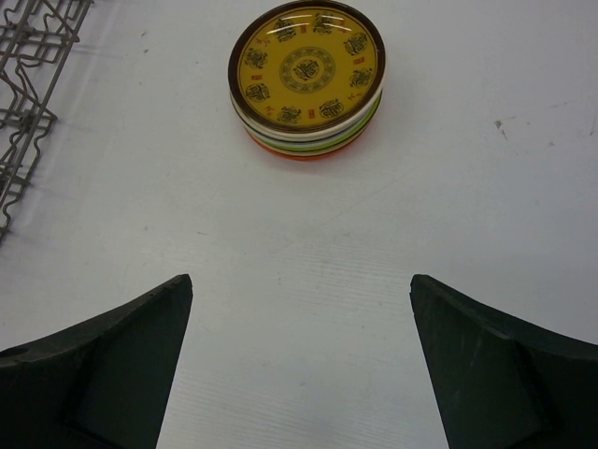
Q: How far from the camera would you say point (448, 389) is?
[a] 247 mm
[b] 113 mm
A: [b]
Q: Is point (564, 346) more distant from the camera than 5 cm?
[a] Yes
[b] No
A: [a]
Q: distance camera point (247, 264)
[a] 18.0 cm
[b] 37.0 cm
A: [b]
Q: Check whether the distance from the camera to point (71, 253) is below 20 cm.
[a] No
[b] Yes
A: [a]
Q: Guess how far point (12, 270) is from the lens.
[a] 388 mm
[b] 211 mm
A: [a]
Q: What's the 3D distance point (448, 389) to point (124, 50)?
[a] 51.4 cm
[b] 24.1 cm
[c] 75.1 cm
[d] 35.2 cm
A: [a]
